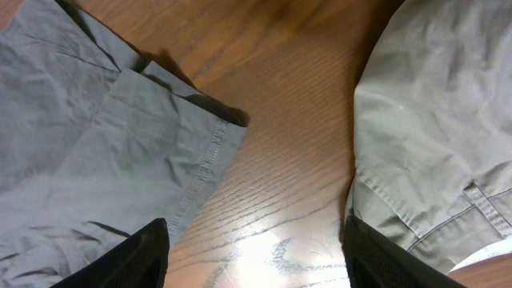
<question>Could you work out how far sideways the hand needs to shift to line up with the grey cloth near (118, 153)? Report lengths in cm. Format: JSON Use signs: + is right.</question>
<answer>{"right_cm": -15}</answer>
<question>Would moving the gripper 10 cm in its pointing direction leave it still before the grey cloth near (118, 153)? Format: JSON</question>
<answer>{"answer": true}</answer>
